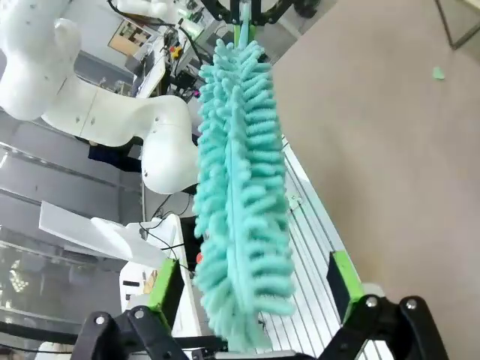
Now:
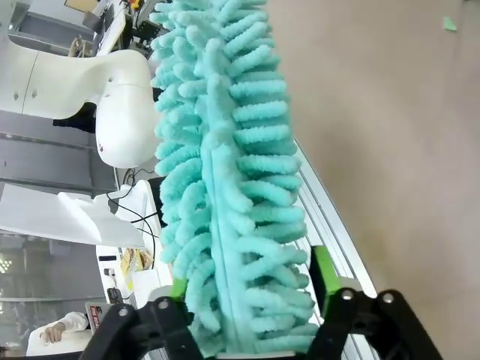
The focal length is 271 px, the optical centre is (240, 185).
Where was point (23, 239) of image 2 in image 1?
[45, 262]
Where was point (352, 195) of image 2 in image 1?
[353, 223]
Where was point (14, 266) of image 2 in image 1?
[30, 288]
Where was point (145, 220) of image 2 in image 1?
[172, 249]
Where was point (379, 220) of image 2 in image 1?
[374, 244]
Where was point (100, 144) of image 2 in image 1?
[145, 170]
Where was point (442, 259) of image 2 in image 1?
[429, 275]
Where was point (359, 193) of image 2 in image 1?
[358, 221]
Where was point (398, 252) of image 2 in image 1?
[391, 270]
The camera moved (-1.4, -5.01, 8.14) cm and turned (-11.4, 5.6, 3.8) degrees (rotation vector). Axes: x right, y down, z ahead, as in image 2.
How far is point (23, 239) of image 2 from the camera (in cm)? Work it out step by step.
In image 1: (45, 262)
Lens distortion: too large to triangulate
Depth ≈ 257.4 cm
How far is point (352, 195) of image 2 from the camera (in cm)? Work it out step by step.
In image 1: (353, 223)
Lens distortion: too large to triangulate
Depth ≈ 37.8 cm
